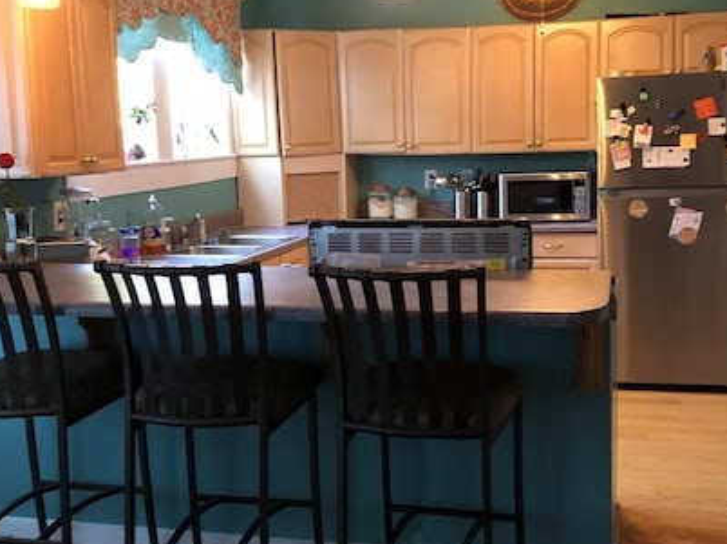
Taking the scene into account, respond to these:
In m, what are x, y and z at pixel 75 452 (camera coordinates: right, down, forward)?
(-0.94, 0.59, 3.14)

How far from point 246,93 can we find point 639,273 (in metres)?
2.41

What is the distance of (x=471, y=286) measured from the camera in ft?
8.46

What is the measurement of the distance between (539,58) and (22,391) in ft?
11.4

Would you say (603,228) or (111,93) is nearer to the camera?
(111,93)

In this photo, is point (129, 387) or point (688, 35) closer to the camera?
point (129, 387)

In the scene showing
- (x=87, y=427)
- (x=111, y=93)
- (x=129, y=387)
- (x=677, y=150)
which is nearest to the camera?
(x=129, y=387)

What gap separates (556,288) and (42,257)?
6.58ft

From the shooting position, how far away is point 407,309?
2430 mm

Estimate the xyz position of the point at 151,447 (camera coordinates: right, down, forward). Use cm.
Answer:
(-68, 56, 307)

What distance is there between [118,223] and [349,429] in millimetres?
2357

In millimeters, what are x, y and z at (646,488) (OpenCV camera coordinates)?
(1077, 826, 3514)

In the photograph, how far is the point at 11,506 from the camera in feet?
9.54

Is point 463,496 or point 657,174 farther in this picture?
point 657,174

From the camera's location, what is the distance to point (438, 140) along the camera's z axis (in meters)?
5.37

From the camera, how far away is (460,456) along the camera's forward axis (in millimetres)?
2776

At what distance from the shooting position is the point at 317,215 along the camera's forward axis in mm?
5655

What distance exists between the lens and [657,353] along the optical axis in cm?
472

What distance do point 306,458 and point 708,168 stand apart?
2696 mm

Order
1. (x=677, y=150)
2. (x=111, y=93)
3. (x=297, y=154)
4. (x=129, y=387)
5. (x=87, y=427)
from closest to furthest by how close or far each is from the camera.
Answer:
(x=129, y=387) → (x=87, y=427) → (x=111, y=93) → (x=677, y=150) → (x=297, y=154)

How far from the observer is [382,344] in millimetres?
2242

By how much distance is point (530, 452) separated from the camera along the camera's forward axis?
2730 millimetres

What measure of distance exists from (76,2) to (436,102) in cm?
237
